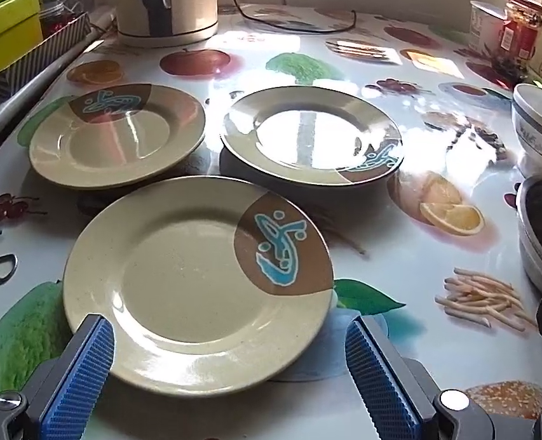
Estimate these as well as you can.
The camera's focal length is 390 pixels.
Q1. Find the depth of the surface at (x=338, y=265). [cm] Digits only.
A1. 23.0

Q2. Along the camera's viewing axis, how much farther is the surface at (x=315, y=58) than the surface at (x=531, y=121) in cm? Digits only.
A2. 18.4

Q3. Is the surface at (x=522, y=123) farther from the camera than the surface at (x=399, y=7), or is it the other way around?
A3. surface at (x=399, y=7)

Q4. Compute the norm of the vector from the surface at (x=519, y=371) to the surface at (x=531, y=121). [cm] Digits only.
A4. 19.9

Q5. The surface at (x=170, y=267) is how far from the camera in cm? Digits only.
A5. 21.6

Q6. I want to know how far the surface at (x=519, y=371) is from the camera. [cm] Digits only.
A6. 18.2

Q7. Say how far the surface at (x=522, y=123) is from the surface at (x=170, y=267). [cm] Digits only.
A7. 30.2

